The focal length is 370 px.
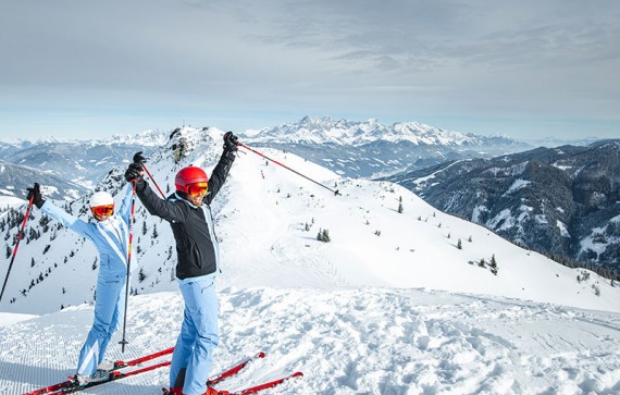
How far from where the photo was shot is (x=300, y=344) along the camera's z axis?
799 centimetres

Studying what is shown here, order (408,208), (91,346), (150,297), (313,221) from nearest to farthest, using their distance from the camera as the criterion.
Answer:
1. (91,346)
2. (150,297)
3. (313,221)
4. (408,208)

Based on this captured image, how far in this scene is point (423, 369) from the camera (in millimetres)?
6534

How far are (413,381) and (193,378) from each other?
351 cm

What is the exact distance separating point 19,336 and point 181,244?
7863 mm

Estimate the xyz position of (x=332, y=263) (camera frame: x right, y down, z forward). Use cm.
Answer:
(139, 451, 2530)

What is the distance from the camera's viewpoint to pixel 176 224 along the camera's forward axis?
204 inches

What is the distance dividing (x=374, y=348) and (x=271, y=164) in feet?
162

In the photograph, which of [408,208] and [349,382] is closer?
[349,382]

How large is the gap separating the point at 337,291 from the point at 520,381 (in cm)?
726

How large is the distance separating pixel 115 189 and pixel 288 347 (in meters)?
74.1

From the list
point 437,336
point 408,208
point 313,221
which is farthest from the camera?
point 408,208

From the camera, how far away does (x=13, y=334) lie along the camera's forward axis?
953 cm

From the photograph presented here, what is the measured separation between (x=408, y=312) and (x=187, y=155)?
220 feet

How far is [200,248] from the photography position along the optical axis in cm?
526

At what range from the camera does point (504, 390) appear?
580cm

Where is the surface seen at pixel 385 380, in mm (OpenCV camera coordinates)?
(1237, 3076, 6357)

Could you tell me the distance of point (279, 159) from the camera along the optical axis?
57218 mm

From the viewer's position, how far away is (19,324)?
10958 mm

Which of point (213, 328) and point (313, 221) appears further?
point (313, 221)

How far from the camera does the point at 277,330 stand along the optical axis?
29.6 ft

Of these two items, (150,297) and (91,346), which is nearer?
(91,346)

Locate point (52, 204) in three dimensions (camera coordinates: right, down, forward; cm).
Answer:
(-462, 12, 625)
